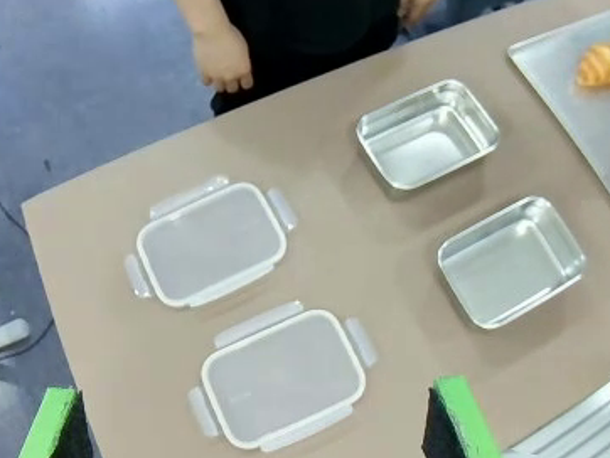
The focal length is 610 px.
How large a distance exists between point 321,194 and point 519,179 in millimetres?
295

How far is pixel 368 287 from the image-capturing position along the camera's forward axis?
796 mm

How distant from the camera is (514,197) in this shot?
33.47 inches

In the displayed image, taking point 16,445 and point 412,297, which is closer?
point 412,297

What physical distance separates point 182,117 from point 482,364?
4.732 ft

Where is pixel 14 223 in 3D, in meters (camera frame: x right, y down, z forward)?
(-0.922, -0.019, 1.793)

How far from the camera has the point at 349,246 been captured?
818 millimetres

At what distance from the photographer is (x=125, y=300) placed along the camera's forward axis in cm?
78.5

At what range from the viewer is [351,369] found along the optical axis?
2.471 ft

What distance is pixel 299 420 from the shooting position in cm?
72.9

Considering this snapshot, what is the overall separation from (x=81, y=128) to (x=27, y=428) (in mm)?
983

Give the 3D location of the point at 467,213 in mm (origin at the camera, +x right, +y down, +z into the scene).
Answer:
(229, -22, 839)

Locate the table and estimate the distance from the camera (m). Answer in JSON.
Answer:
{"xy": [376, 246], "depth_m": 0.819}

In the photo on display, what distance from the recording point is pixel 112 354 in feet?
2.480

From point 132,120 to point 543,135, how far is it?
1419 mm

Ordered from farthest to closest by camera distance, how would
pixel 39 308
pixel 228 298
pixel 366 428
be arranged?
pixel 39 308 → pixel 228 298 → pixel 366 428

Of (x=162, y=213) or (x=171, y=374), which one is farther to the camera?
(x=162, y=213)

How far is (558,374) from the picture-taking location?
29.51 inches
